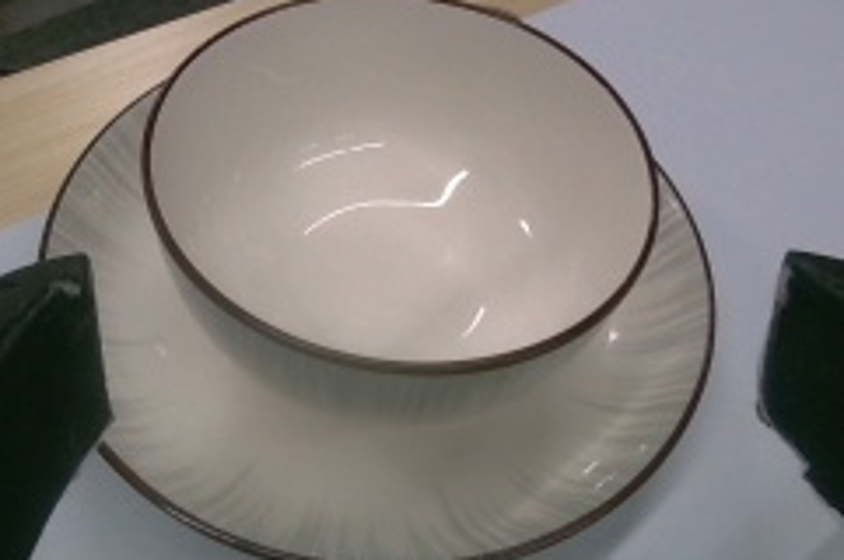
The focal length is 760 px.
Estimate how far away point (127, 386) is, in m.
0.193
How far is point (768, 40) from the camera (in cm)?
32.6
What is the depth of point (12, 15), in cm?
144.5
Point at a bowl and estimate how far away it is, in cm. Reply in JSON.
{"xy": [400, 194], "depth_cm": 23.2}
